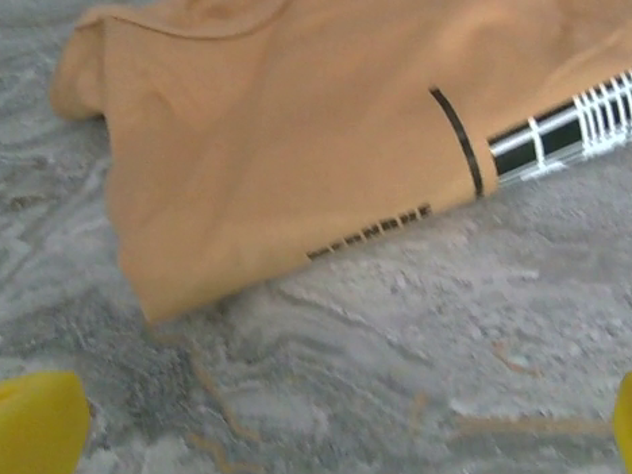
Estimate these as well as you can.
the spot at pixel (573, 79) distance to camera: 0.164 m
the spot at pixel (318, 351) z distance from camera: 0.175 m
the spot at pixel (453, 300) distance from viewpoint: 0.173 m
